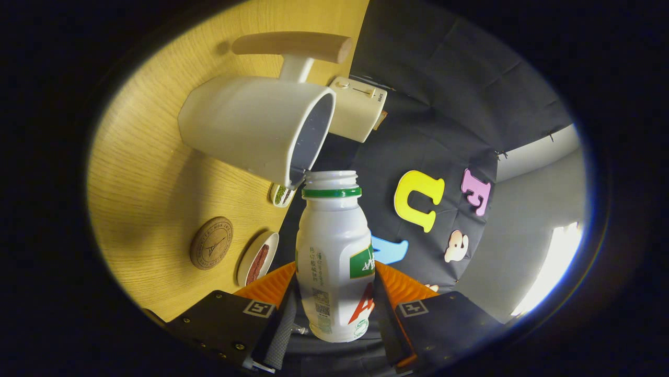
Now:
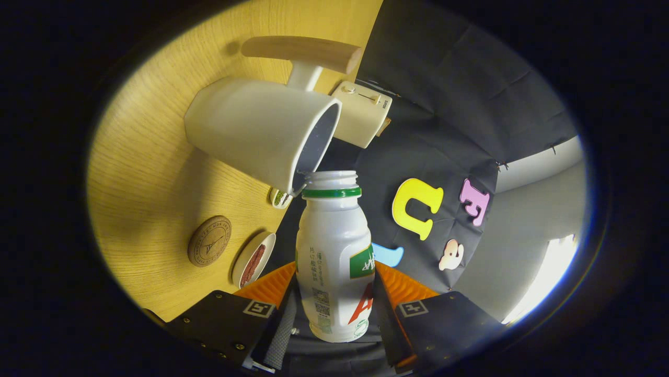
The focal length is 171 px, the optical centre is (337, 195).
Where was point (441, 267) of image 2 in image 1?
[447, 259]
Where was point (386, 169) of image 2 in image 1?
[385, 163]
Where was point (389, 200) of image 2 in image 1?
[390, 193]
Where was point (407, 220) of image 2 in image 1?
[410, 213]
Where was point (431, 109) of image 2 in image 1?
[427, 101]
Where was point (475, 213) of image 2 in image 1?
[478, 203]
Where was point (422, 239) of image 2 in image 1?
[426, 231]
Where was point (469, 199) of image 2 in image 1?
[471, 189]
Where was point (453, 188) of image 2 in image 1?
[454, 179]
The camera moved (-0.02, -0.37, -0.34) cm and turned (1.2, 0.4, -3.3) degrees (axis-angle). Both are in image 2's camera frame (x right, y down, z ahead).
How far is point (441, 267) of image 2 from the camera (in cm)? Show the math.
Same point in image 1: (447, 259)
Lens distortion: too large to triangulate
Estimated depth: about 69.4 cm
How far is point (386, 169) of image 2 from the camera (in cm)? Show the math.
Same point in image 1: (385, 163)
Lens distortion: small
Without the rotation = (385, 163) rotated by (-1.2, -0.4, 3.3) degrees = (385, 170)
Parallax in x = 385 - 386 = -1 px, too small to triangulate
Estimated depth: about 68.8 cm
